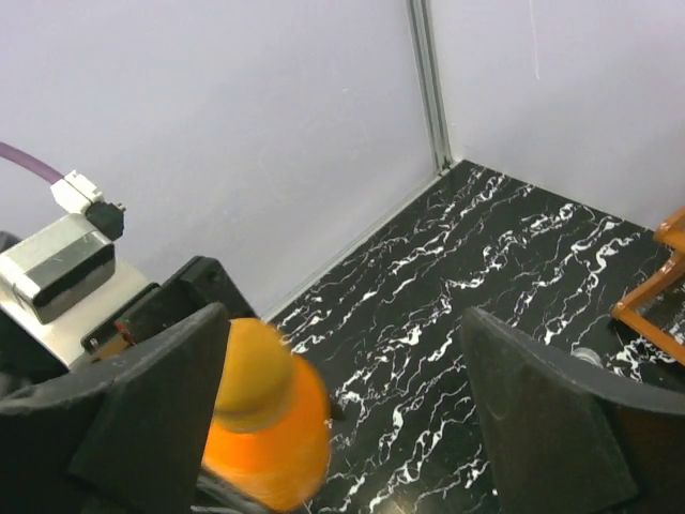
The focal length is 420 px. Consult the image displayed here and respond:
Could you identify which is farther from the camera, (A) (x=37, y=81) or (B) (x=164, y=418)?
(A) (x=37, y=81)

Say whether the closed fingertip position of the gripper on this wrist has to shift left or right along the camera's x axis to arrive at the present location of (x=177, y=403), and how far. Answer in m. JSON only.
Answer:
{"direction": "left", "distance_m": 0.041}

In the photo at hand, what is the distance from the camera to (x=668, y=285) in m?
0.631

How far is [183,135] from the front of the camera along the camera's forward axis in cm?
62.4

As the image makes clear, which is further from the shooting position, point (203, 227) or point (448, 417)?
point (203, 227)

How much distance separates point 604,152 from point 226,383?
74.1cm

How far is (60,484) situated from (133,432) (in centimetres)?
2.0

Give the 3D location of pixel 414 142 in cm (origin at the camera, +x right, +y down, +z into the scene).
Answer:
(15.1, -26.4, 93.2)

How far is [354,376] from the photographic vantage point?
0.686 meters

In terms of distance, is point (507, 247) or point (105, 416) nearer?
point (105, 416)

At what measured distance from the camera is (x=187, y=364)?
112 mm

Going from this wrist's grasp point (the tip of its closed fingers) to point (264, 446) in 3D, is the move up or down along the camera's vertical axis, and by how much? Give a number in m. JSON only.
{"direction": "down", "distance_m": 0.055}

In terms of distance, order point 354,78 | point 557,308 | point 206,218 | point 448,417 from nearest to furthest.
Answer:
point 448,417
point 557,308
point 206,218
point 354,78

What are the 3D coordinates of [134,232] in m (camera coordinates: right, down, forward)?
(-0.329, -0.044, 0.645)

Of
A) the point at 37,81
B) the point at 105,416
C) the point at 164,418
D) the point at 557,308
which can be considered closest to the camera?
the point at 105,416

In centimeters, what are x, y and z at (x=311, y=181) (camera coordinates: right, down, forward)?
(-6.7, -15.4, 80.9)

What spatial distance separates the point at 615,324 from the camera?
0.618 m

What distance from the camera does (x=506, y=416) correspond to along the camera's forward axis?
0.106 m

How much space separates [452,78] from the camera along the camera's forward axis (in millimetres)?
834

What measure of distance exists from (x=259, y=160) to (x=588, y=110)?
1.765 ft

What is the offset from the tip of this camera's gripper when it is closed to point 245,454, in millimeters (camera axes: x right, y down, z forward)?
(-39, 59, 19)

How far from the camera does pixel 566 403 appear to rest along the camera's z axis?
77 millimetres

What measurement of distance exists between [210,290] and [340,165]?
24.98 inches

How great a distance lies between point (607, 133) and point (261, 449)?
2.343 feet

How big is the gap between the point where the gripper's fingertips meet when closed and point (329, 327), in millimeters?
625

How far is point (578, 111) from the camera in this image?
66.7 centimetres

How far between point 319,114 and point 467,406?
0.544 m
